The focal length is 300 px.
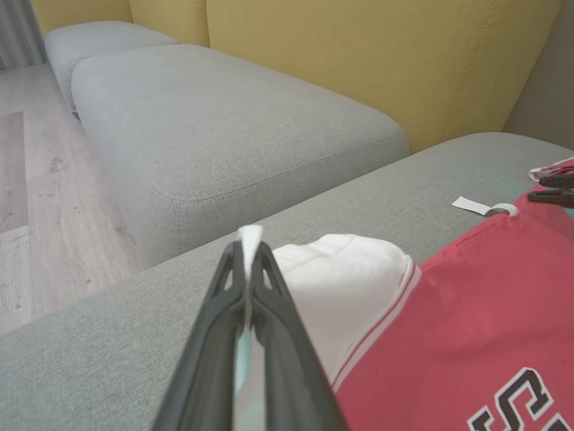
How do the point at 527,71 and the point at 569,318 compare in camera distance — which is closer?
the point at 569,318

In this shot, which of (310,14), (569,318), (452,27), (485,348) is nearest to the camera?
(485,348)

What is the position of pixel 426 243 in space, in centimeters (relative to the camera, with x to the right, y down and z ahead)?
(13.0, 2.7, 30.4)

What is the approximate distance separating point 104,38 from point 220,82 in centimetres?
104.2

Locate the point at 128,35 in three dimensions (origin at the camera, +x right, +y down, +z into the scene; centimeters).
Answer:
(-77.4, -89.0, 140.7)

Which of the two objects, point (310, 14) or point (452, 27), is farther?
point (310, 14)

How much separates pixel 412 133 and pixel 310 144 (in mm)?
300

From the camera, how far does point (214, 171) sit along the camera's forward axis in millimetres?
457

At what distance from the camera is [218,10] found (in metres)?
1.179

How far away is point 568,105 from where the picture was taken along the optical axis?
73.9cm

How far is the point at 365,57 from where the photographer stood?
0.746 m

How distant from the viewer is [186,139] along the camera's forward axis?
20.18 inches

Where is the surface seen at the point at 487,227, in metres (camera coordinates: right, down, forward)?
(0.190, 0.012, 0.313)

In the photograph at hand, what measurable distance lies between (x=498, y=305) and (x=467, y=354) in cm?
5.5

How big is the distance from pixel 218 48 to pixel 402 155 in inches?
38.93

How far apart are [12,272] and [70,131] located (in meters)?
0.917

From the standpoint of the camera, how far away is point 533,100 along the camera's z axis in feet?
2.566

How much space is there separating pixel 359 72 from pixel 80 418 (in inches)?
32.46

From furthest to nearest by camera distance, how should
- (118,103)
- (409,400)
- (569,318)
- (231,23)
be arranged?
(231,23)
(118,103)
(569,318)
(409,400)

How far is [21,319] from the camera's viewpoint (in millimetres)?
581

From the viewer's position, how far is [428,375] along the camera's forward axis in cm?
19.6

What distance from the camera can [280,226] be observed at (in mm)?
339
